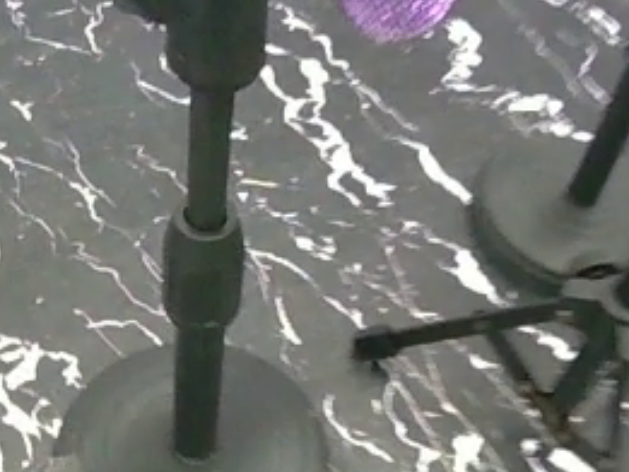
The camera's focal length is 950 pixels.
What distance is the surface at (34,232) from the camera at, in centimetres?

44.4cm

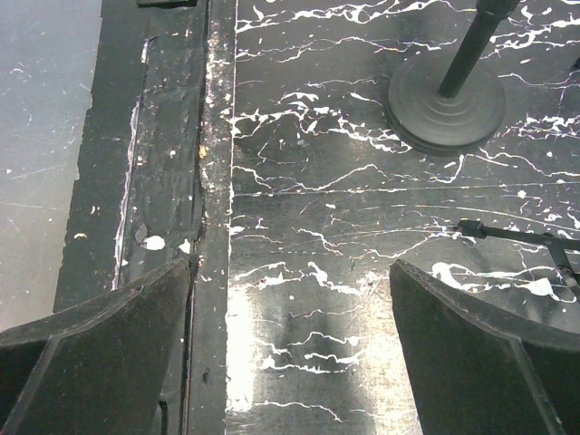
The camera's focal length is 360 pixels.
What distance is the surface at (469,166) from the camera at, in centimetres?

31.8cm

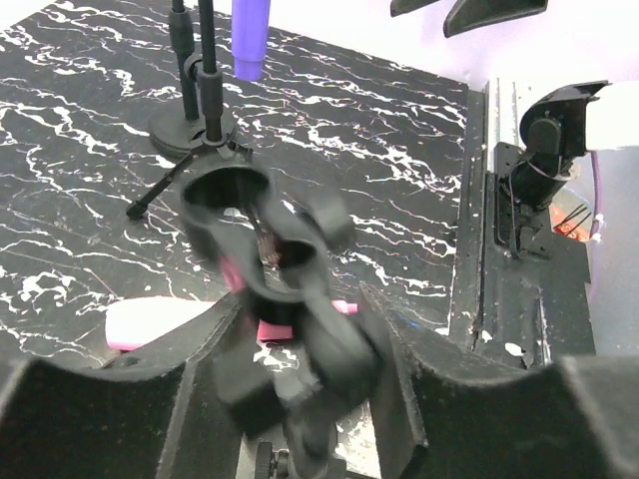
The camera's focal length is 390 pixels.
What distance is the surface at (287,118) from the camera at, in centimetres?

54.7cm

